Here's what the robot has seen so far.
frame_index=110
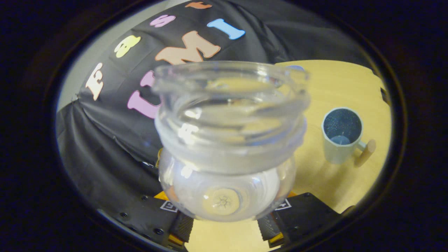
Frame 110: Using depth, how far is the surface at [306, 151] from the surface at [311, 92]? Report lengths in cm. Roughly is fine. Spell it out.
twenty-six centimetres
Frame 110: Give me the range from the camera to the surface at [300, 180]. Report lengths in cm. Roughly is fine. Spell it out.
nineteen centimetres
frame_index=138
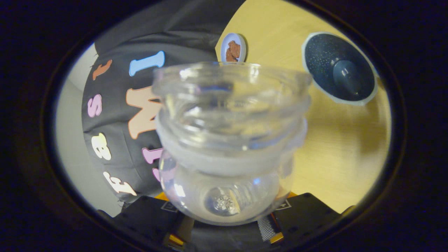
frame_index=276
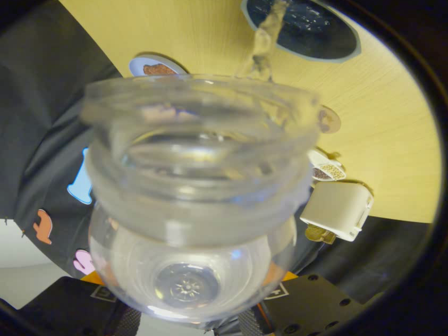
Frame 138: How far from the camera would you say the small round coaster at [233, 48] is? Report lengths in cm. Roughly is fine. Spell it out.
thirty-two centimetres
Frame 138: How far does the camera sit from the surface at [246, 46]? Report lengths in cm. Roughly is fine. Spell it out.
thirty centimetres
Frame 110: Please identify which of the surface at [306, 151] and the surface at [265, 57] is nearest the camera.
the surface at [306, 151]
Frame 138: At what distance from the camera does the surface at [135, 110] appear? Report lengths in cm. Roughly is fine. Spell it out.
fifty-five centimetres
